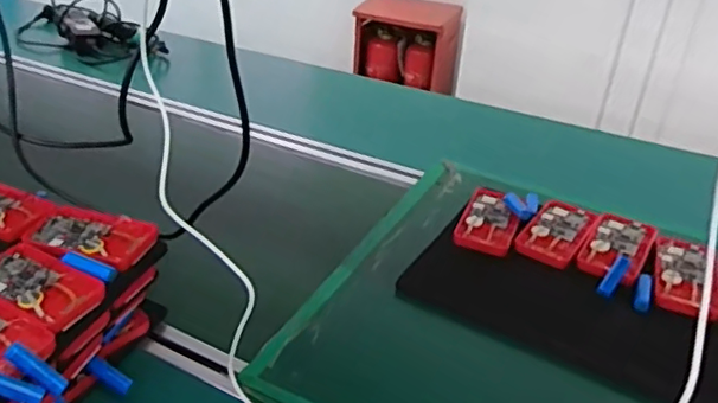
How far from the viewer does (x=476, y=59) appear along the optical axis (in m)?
2.239

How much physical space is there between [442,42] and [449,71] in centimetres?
10.4

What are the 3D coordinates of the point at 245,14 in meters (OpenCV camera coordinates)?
(-0.439, -0.723, 2.588)

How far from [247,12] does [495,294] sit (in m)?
2.070

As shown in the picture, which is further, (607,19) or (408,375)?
(607,19)

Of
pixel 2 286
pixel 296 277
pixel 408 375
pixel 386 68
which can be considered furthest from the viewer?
pixel 386 68

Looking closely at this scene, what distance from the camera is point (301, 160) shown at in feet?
3.347

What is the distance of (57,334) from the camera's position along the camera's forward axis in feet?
1.729

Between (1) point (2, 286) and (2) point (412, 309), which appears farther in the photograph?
(2) point (412, 309)

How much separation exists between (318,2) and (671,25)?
1284 mm

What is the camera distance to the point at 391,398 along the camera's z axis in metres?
0.680

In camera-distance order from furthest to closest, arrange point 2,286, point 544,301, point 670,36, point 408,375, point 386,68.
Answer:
point 386,68
point 670,36
point 544,301
point 408,375
point 2,286

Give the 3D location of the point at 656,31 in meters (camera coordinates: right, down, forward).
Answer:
(0.811, -0.466, 1.926)

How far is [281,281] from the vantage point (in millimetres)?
1040

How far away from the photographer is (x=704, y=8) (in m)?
1.842

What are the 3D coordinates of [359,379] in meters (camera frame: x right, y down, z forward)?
(0.000, 0.174, 0.670)

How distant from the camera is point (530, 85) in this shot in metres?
2.183

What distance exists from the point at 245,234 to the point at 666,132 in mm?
1451

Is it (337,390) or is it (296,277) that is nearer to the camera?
(337,390)

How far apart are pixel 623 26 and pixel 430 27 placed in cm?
62.3

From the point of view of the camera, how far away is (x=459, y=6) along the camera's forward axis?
234.8cm

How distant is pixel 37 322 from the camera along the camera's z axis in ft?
1.745

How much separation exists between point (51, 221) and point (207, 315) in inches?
10.61
